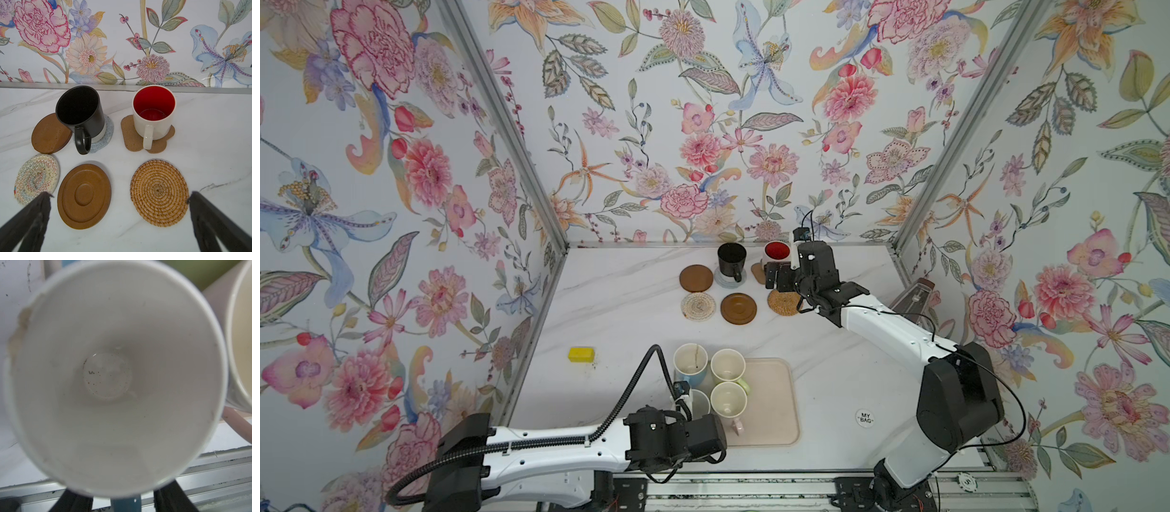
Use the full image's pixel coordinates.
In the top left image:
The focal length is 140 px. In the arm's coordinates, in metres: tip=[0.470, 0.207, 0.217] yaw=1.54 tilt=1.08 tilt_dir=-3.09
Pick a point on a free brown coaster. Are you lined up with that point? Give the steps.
Free brown coaster: at (84, 196)
Where the gripper would land if lowered straight down: (135, 217)
Gap right in the image: about -0.099 m
Gap up in the image: about 0.032 m
Image right, in the arm's axes = (cos(yaw), sin(yaw)) = (cos(1.54), sin(1.54)) = (0.031, 1.000)
Image up, in the arm's axes = (-sin(yaw), cos(yaw)) = (-1.000, 0.031)
Move = gap right * image right + gap up * image up = -0.099 * (0.031, 1.000) + 0.032 * (-1.000, 0.031) = (-0.035, -0.098) m
Target = tip + move = (0.470, 0.207) + (-0.035, -0.098) = (0.435, 0.109) m
Length of the move = sqrt((-0.035)^2 + (-0.098)^2) = 0.104 m
Lined up (within 0.02 m)? 0.104 >= 0.02, so no
